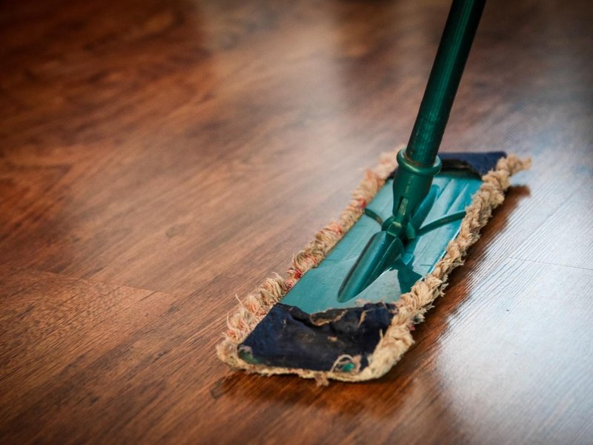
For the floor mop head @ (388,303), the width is 0.15 meters.
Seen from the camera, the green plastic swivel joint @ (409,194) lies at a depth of 1.29 meters.
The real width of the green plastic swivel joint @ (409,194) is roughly 0.04 meters.
